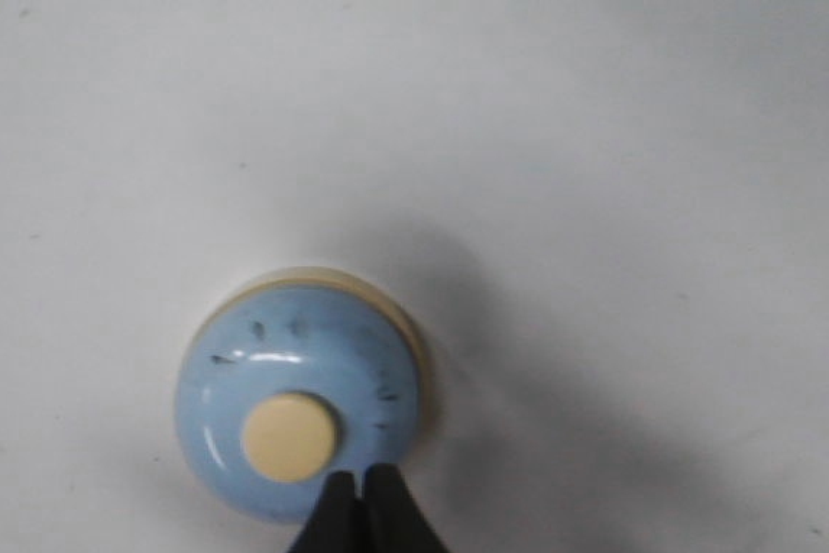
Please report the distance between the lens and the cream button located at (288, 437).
0.148 meters.
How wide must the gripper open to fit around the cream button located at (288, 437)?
0.020 meters.
